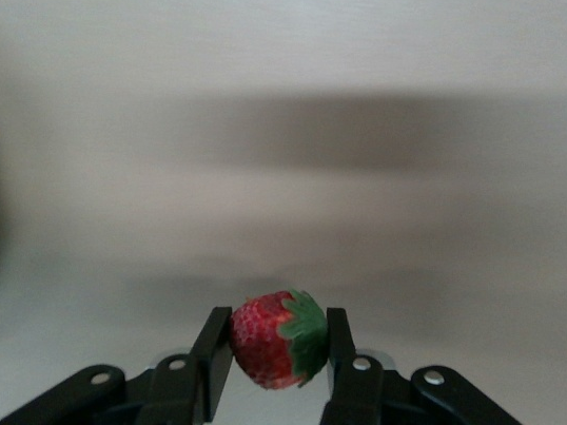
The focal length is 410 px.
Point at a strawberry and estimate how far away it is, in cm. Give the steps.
Pixel: (277, 329)
Edges: (232, 347), (326, 333)
Span in the image = √((326 − 232)² + (347 − 333)²) = 95 px
Real span ≈ 3.3 cm
Depth = focal length × real span ÷ span in the image = 410 × 3.3 ÷ 95 = 14.2 cm
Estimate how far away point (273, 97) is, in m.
0.155
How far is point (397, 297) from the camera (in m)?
0.174
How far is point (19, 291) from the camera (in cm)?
19.2
